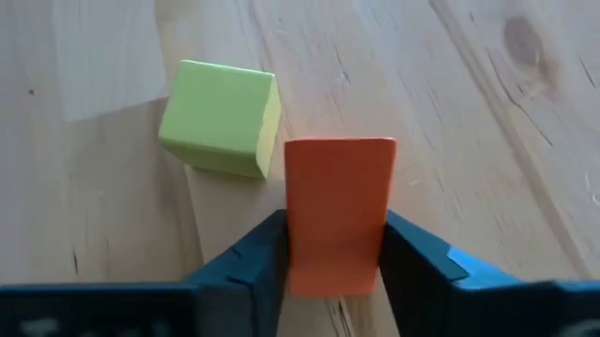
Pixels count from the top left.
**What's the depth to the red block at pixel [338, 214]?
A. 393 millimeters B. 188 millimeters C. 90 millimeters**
C

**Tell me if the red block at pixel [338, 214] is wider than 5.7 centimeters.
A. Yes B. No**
B

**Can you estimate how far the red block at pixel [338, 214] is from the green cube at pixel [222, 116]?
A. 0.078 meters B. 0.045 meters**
B

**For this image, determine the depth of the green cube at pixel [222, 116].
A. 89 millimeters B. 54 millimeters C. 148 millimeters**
A

